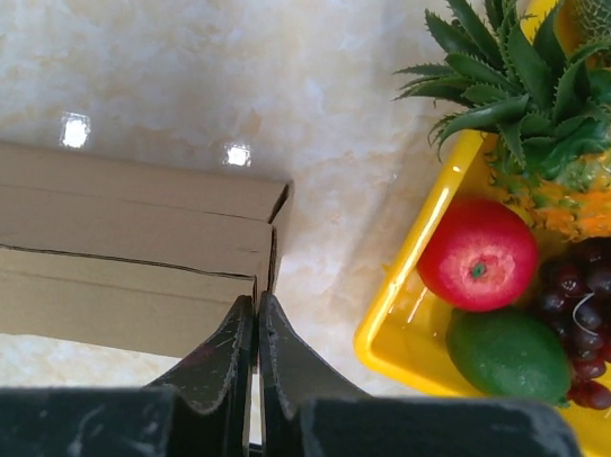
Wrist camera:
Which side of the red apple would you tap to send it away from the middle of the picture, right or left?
left
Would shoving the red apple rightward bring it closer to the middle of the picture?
no
